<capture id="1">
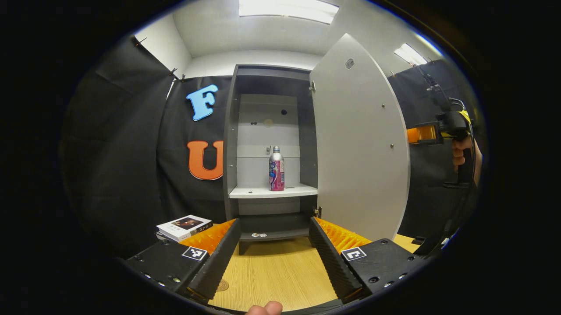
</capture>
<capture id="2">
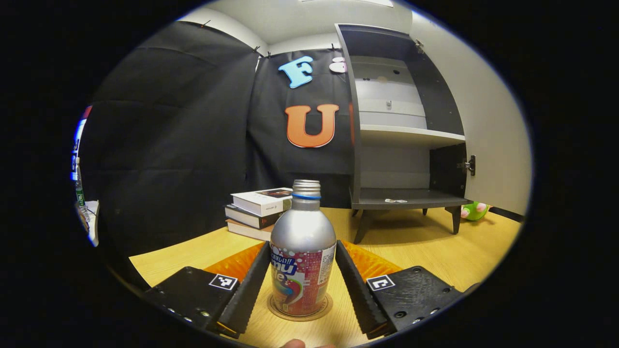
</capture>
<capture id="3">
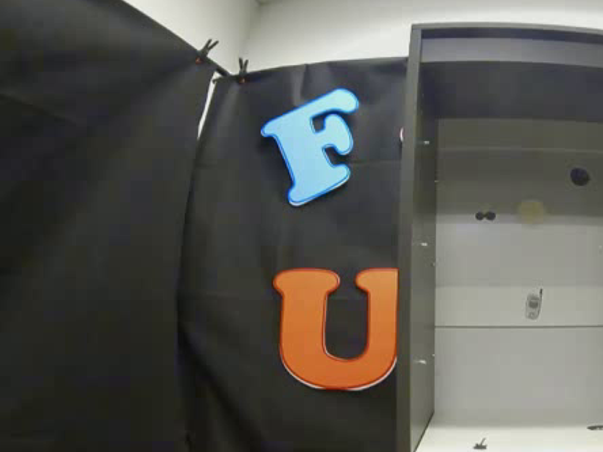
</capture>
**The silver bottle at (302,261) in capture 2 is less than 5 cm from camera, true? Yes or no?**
no

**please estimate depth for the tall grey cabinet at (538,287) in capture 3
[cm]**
The tall grey cabinet at (538,287) in capture 3 sits about 61.7 cm away.

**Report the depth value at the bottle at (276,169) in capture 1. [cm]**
It's roughly 53.6 cm from the lens.

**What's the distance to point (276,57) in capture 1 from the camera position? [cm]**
About 133.1 cm.

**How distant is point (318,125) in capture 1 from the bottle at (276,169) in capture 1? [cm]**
~25.5 cm

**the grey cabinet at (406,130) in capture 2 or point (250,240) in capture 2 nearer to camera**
The grey cabinet at (406,130) in capture 2, by the look of it.

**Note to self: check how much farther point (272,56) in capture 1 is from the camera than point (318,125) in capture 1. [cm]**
79.6 cm farther.

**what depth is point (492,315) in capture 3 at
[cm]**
Close to 63.3 cm.

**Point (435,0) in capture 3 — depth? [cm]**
I'd estimate 151.8 cm.

